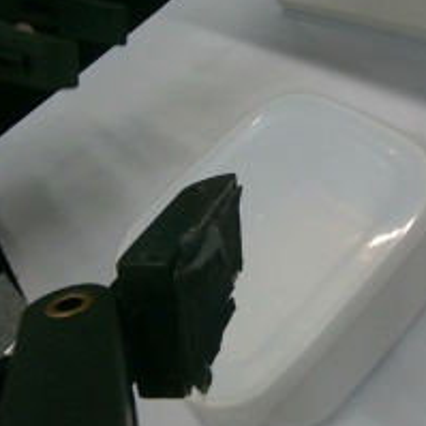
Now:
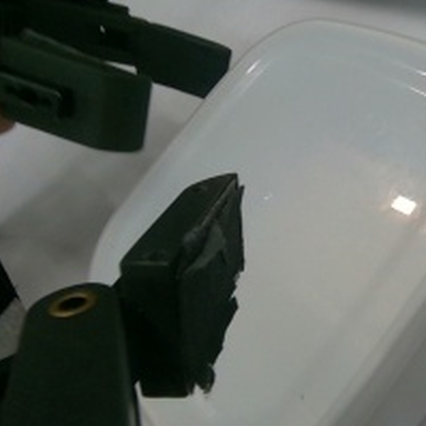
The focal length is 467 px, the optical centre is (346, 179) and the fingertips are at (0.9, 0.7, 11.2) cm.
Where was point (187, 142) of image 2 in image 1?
[199, 171]
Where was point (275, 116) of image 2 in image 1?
[269, 160]
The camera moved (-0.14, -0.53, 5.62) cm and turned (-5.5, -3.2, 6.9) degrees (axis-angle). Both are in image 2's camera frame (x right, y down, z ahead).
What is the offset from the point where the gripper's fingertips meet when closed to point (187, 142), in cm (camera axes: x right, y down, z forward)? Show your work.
Same point in image 1: (199, 171)
Lens distortion: small
With the camera's turn undone = (199, 171) rotated by (5.5, 3.2, -6.9) degrees = (224, 143)
Disparity in x = 224 - 187 = 37 px
Pixels from centre = 224 - 346 = -122 px
Depth = (focal length * move right - pixels from centre * move ahead) / disparity = (467 * (-0.14) - (-122) * 5.62) / 37 = (-65.38 - (-685.64)) / 37 = 620.26 / 37 = 16.8 cm
Right of the camera = (x - centre x) * depth / focal length = (187 - 346) * 16.8 / 467 = -5.7 cm
Down from the camera = (y - centre y) * depth / focal length = (142 - 179) * 16.8 / 467 = -1.3 cm
Offset = (right, down, depth) - fingertips = (-5.7, -1.3, 16.8) - (0.9, 0.7, 11.2) = (-6.6, -2.0, 5.6) cm
Would the fingertips close on that exact spot? no
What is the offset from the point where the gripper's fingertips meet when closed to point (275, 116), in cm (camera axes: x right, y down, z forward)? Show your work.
Same point in image 1: (269, 160)
Lens distortion: small, but there's too little parallax to triangulate reliably
Depth by eye ~ 15.0 cm
Right of the camera = (x - centre x) * depth / focal length = (275 - 346) * 15.0 / 467 = -2.3 cm
Down from the camera = (y - centre y) * depth / focal length = (116 - 179) * 15.0 / 467 = -2.0 cm
Offset = (right, down, depth) - fingertips = (-2.3, -2.0, 15.0) - (0.9, 0.7, 11.2) = (-3.2, -2.7, 3.8) cm
Would the fingertips close on that exact spot? no
